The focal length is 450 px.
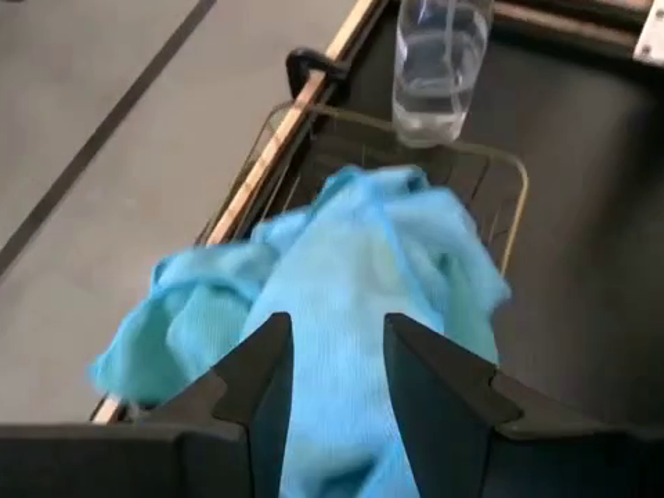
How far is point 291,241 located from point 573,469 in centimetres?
30.8

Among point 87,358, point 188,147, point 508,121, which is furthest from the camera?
point 188,147

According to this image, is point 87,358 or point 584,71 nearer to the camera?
point 584,71

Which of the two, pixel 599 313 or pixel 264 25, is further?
pixel 264 25

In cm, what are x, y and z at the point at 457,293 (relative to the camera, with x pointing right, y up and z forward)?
(7.7, -2.8, 28.3)

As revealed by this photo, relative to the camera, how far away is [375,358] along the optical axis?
0.26 metres

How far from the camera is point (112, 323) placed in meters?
1.36

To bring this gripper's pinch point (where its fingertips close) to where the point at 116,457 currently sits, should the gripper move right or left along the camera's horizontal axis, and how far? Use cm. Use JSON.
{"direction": "left", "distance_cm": 1.9}

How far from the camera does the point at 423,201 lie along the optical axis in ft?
1.02

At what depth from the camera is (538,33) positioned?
1.777ft

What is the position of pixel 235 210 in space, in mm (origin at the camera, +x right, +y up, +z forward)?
(-103, 41, 473)

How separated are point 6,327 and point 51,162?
2.097 ft

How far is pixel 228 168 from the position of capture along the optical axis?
5.123 ft

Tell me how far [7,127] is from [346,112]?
5.952 ft

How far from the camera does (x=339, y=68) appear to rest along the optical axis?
0.52 m

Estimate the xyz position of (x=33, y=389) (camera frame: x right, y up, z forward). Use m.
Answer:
(-0.916, -0.432, 1.298)

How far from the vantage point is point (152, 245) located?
57.60 inches

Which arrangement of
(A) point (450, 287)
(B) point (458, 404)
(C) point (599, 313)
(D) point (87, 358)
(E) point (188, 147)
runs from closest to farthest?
(B) point (458, 404) → (A) point (450, 287) → (C) point (599, 313) → (D) point (87, 358) → (E) point (188, 147)

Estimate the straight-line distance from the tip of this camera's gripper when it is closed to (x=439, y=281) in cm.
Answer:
18.2

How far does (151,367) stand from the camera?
308mm

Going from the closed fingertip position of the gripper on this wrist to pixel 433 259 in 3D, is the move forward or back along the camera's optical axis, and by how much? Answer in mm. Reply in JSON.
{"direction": "forward", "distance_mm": 178}

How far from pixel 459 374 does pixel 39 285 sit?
170.0 centimetres

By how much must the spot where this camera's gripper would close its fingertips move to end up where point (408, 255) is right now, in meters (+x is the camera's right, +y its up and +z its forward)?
(0.045, 0.016, 0.173)

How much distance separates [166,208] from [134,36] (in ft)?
2.86

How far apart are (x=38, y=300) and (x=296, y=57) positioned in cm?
135.4

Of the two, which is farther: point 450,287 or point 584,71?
point 584,71

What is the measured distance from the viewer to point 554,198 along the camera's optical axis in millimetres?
469
